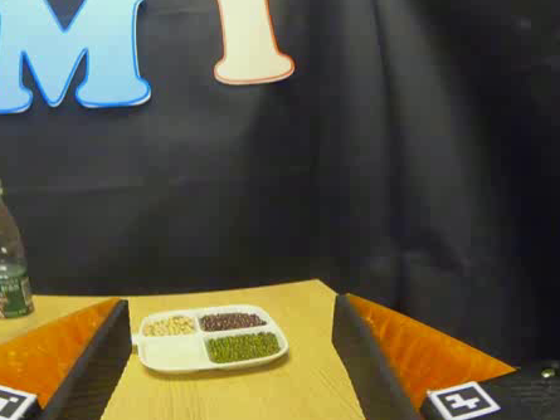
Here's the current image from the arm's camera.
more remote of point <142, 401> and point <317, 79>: point <317, 79>
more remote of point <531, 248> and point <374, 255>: point <374, 255>
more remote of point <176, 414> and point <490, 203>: point <490, 203>
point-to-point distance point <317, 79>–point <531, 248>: 52.0 centimetres
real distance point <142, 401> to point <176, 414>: 3.1 centimetres
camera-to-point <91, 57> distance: 61.5 centimetres
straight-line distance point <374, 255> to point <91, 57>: 63.4 centimetres
